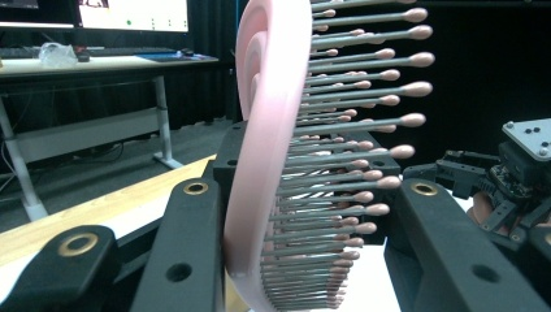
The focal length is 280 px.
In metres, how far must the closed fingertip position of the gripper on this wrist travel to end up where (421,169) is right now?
0.284

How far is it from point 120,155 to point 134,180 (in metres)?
0.396

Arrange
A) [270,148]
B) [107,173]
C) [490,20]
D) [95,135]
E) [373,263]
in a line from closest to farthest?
1. [270,148]
2. [373,263]
3. [490,20]
4. [95,135]
5. [107,173]

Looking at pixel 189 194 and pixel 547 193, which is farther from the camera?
pixel 547 193

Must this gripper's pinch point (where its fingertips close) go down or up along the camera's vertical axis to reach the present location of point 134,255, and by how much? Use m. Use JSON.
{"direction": "down", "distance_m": 0.023}

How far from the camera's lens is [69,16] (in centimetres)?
130.4

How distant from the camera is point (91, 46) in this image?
5.132 ft

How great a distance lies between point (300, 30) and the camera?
2.55 inches

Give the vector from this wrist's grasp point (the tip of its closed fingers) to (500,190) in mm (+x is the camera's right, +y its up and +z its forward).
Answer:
(222, -33, 176)

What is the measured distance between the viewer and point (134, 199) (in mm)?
466

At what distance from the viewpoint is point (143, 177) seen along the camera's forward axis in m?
1.762

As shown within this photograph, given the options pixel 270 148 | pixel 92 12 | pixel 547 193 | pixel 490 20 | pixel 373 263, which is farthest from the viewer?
pixel 92 12

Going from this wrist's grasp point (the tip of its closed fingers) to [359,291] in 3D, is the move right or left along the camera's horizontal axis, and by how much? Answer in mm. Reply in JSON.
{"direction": "right", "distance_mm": 83}

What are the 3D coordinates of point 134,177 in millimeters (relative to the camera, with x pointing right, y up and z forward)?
(-880, -132, 1754)

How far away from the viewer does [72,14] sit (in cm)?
130.9

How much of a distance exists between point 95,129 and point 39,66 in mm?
647

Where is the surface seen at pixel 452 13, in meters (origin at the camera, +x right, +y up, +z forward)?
(0.605, 0.487, 0.955)

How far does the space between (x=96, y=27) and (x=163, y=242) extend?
1.734 metres

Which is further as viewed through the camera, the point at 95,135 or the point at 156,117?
the point at 156,117

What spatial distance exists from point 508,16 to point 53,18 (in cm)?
179.8

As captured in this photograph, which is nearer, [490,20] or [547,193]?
[547,193]

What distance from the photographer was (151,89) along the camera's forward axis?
2.013m

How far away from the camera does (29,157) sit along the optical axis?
1.353 metres

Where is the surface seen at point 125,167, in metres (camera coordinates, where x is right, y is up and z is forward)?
(-0.998, -0.072, 1.867)

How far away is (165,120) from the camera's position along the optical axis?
70.62 inches

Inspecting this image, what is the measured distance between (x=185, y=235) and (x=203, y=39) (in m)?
2.466

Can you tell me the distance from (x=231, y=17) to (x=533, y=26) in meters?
2.057
